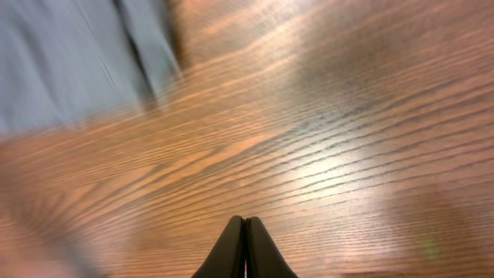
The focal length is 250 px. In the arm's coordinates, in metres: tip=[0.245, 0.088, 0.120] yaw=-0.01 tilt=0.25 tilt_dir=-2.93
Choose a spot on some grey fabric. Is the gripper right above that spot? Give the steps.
Grey fabric: pixel (72, 76)
Going straight down, the gripper lands at: (282, 110)
Offset right in the picture ~ -0.206 m
Offset up in the picture ~ 0.015 m
Picture right, in the arm's axes = (cos(yaw), sin(yaw)) = (cos(-0.01), sin(-0.01)) = (1.000, -0.010)
Picture up, in the arm's axes = (-sin(yaw), cos(yaw)) = (0.010, 1.000)
Move = offset right * picture right + offset up * picture up = -0.206 * (1.000, -0.010) + 0.015 * (0.010, 1.000) = (-0.206, 0.017) m
Target = tip + move = (0.245, 0.088) + (-0.206, 0.017) = (0.039, 0.105) m
Length of the move = sqrt((-0.206)**2 + 0.017**2) = 0.207 m
Lined up (within 0.02 m)? 0.207 >= 0.02, so no
